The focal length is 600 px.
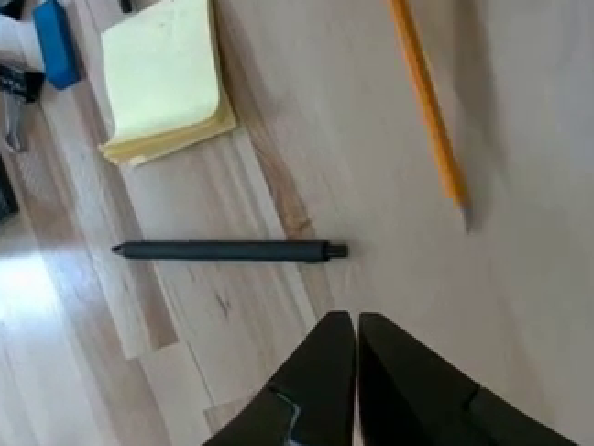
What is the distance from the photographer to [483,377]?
0.244 meters

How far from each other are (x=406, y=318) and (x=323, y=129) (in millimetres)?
93

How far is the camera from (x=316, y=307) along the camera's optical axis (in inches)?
11.07

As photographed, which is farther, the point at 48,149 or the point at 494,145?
the point at 48,149

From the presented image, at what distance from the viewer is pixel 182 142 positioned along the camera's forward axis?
1.011ft

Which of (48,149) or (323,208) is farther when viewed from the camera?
(48,149)

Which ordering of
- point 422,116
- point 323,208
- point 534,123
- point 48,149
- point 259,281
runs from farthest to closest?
point 48,149 > point 259,281 > point 323,208 > point 422,116 > point 534,123

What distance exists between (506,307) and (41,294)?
28.9 cm

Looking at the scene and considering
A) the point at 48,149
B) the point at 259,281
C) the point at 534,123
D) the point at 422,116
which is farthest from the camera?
the point at 48,149

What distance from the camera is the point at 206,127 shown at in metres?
0.292

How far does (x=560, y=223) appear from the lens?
0.736ft

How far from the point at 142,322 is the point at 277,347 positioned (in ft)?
0.302

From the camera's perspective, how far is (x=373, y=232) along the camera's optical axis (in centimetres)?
26.4

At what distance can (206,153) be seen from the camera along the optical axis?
1.007ft

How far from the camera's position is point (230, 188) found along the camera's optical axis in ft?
0.988

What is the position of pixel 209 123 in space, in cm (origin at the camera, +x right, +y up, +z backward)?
(-4.2, 4.8, -28.9)

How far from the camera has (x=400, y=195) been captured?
0.256 metres

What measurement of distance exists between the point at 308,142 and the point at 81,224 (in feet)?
0.532

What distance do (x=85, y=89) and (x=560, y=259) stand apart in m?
0.272

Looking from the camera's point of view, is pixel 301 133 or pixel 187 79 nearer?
pixel 301 133

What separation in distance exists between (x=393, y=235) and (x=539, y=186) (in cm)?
6.4

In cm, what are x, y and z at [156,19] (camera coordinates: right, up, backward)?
(-7.3, 10.6, -31.4)

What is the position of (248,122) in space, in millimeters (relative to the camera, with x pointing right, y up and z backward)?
(-24, 49, -293)
